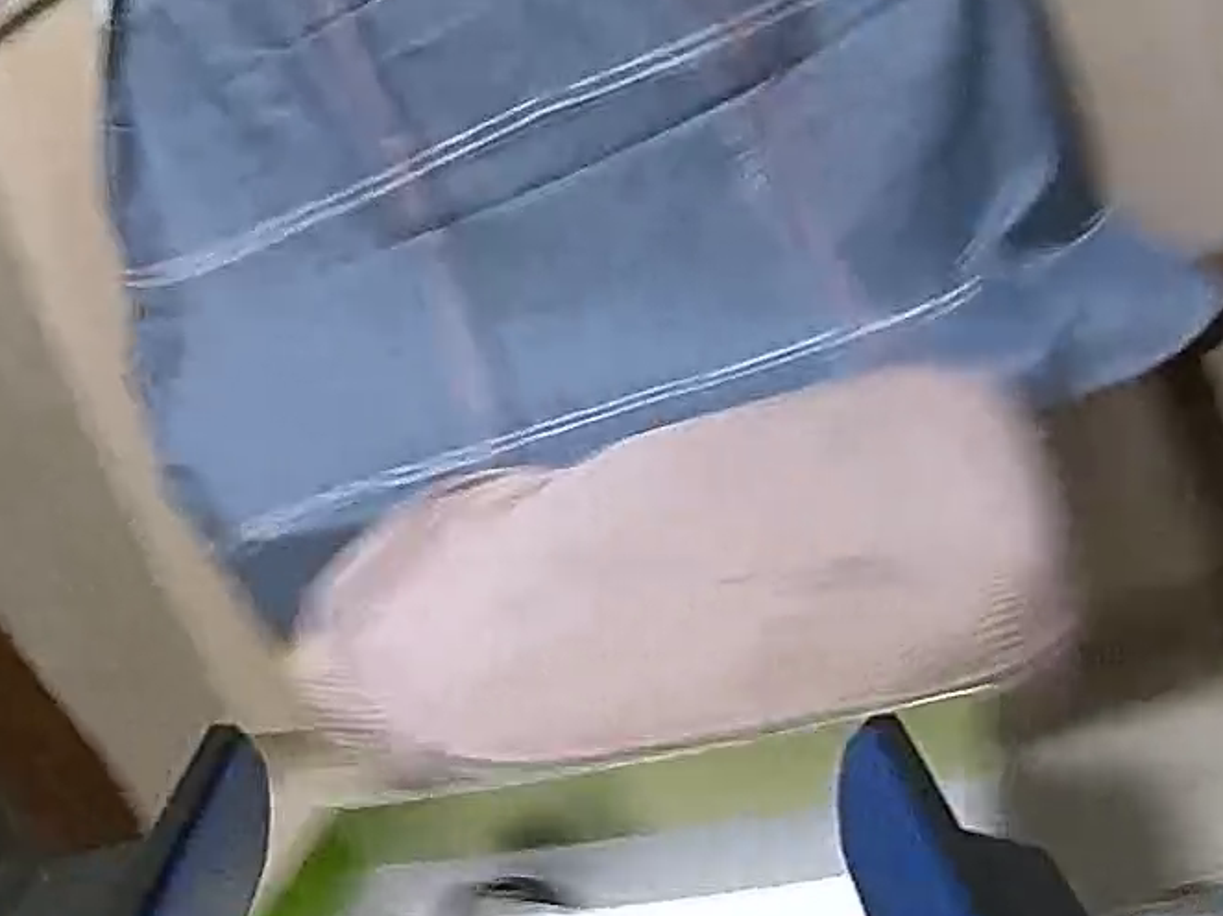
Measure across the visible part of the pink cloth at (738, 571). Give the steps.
Real size ≈ 39.4 cm
Opposite edges: (293, 672), (1058, 500)
Apparent size = sqrt((1058 - 293)^2 + (672 - 500)^2) = 784 px
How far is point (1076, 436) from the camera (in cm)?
106.5
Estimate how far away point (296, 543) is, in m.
1.025
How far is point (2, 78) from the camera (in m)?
1.251
